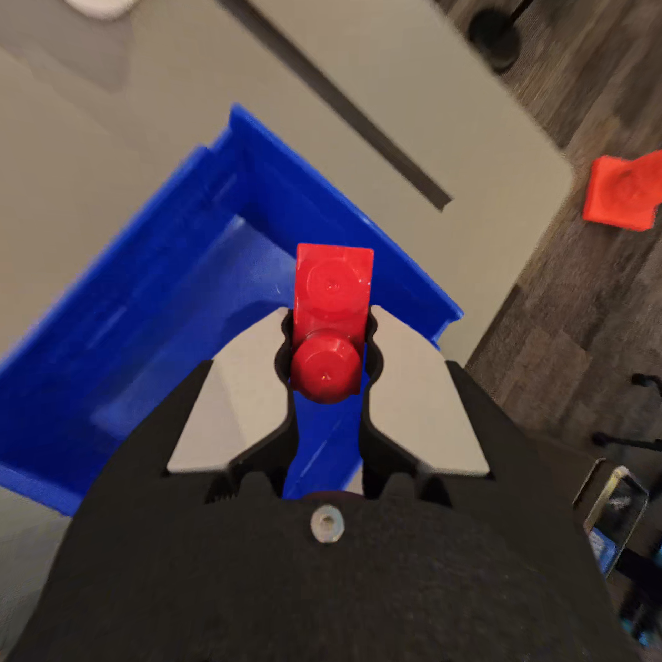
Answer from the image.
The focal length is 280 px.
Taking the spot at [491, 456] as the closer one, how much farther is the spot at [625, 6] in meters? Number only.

1.252

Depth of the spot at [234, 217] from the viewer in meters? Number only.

0.264

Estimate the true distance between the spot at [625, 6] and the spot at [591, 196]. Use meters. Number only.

0.943

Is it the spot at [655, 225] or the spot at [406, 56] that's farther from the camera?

spot at [655, 225]

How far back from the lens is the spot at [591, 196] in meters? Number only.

1.272

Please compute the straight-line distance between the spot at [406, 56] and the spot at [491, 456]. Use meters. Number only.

0.415

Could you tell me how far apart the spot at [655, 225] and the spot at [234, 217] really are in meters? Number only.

2.146

